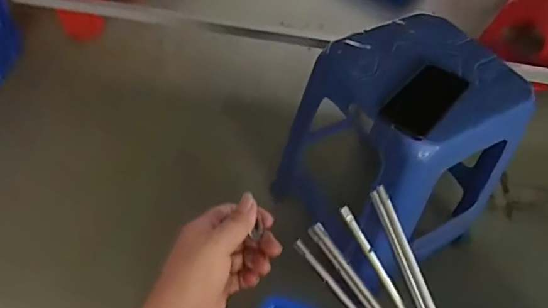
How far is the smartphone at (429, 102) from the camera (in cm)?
67.0
